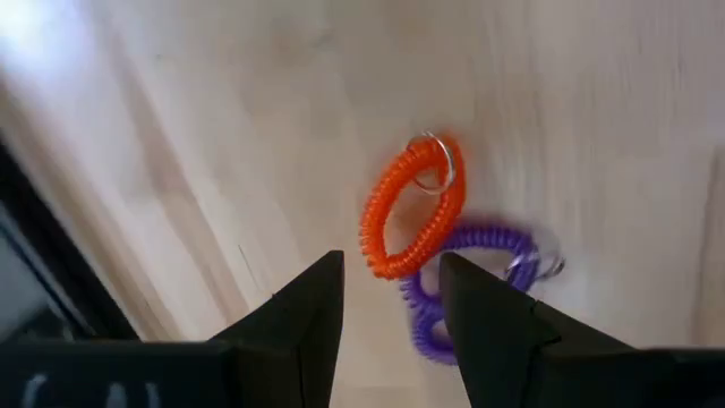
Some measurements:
The purple spring keychain seen at [489, 237] — how far ahead of the fingertips along the approach axis? Tell me briefly.
It's 4.3 centimetres.
What lateral offset separates the orange spring keychain seen at [410, 210] from the gripper's fingertips? Tell me briefly.
It's 0.9 centimetres right.
How far is the orange spring keychain seen at [410, 210] in front of your fingers, counting only the gripper's forward direction? Tell me briefly.
That'd be 5.5 centimetres.
Which way must you shift to be aligned with the purple spring keychain seen at [489, 237]: left or right? Tell me briefly.
I'm going with right.
